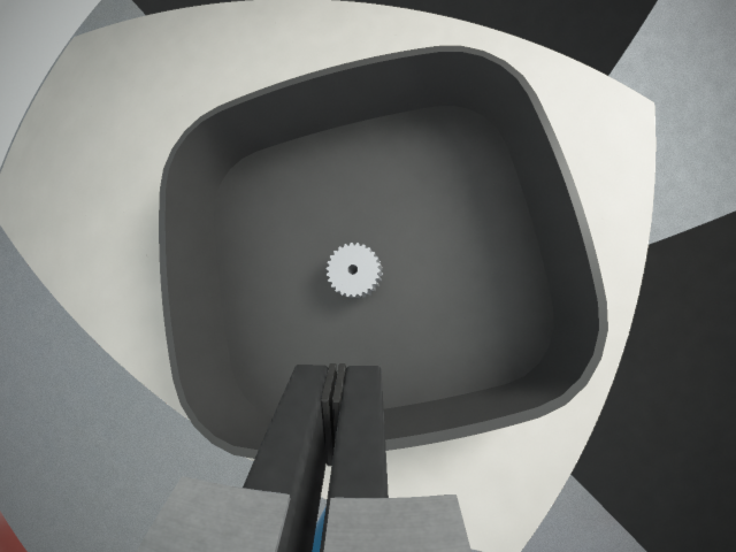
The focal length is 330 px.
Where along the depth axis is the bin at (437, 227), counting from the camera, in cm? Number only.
26.0

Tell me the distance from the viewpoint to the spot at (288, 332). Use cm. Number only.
26.7

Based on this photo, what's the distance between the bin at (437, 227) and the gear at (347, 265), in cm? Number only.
7.9

